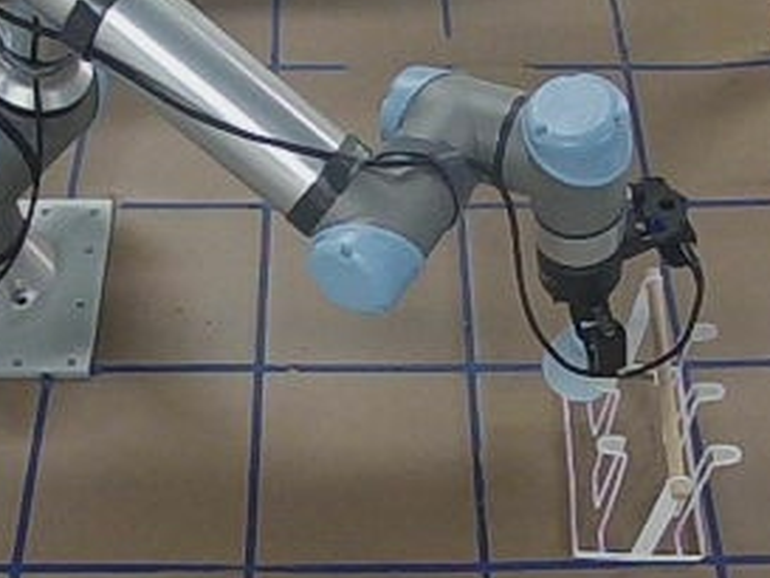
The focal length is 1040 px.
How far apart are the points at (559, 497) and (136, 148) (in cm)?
70.3
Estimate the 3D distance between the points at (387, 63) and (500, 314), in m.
0.44
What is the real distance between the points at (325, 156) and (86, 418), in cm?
53.6
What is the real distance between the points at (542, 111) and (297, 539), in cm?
51.6
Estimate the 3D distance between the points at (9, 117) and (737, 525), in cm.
86.1
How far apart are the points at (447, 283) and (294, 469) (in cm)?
30.1
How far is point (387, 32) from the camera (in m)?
1.45
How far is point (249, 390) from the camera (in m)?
1.16
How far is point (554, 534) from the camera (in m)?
1.08
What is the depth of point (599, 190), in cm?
77.3
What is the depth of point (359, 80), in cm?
140.7
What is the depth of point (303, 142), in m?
0.73
